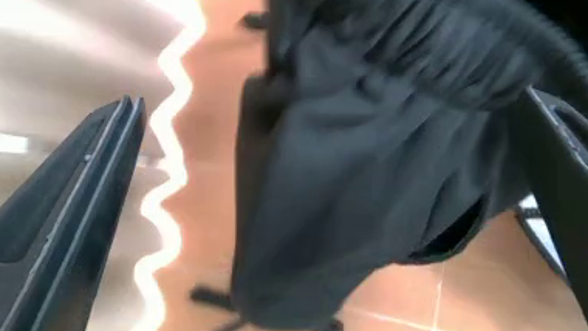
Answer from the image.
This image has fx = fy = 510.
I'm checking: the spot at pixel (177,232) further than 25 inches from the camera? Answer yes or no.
yes

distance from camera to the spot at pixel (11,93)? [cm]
87.2 centimetres

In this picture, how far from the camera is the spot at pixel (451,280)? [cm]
117.1 centimetres

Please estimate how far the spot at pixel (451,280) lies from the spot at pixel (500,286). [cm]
10.6 centimetres

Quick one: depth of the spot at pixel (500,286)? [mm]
1138 millimetres

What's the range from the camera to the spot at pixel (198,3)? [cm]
136.8 centimetres

